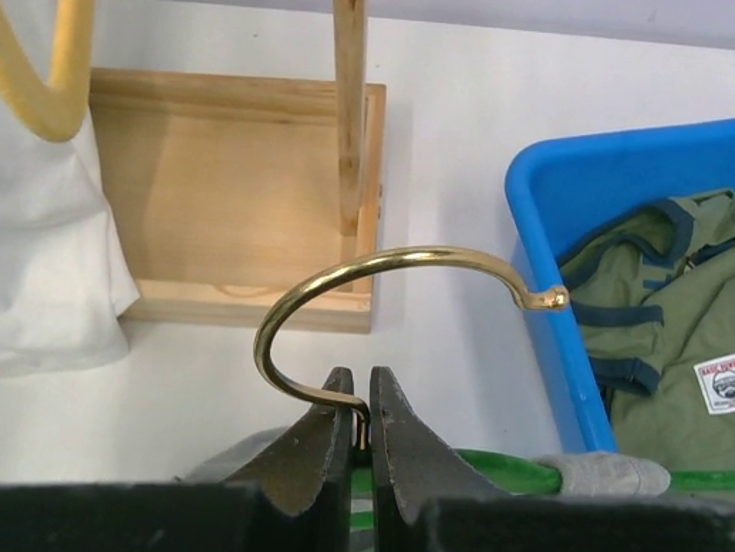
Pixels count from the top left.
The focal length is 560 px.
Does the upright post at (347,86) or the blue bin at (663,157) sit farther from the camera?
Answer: I think the blue bin.
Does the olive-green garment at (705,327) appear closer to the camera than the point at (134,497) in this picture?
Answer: no
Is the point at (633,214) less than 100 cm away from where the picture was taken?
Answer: yes
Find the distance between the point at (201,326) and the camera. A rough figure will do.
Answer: I'd say 49 cm.
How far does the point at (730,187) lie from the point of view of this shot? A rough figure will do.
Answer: Depth: 48 cm.
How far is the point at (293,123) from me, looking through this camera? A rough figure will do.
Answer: It's about 58 cm away.
